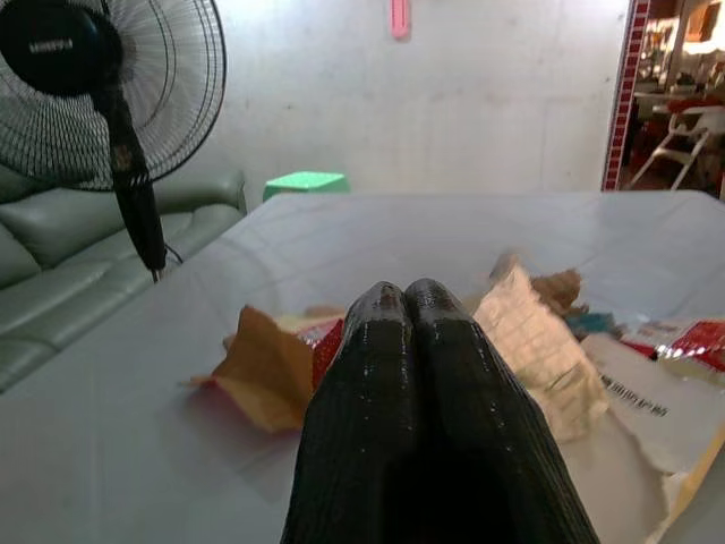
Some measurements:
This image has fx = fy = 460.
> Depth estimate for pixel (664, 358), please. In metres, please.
0.312
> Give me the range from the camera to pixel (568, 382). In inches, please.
10.4
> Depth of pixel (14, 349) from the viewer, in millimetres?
965
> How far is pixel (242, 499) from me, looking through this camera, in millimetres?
246
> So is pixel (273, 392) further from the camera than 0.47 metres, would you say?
no
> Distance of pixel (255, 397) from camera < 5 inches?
no
